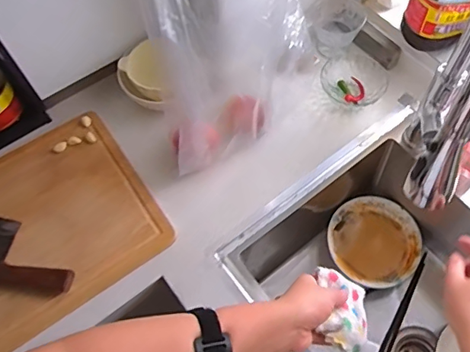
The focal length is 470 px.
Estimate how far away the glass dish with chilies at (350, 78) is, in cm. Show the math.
Edges: (320, 78), (387, 78)
True size ≈ 12.6 cm
Size in the image = 387 - 320 = 67 px
Depth = focal length * true size / size in the image = 470 * 12.6 / 67 = 88.4 cm
